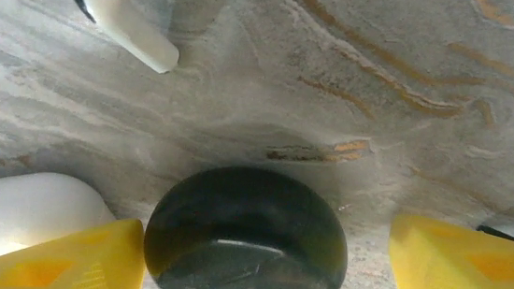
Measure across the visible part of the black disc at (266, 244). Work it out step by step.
Physical size: about 4.6 cm
Edges: (145, 244), (345, 244)
Apparent size = 345 - 145 = 200 px
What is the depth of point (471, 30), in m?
0.065
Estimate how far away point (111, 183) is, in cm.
9.9
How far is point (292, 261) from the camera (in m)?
0.075
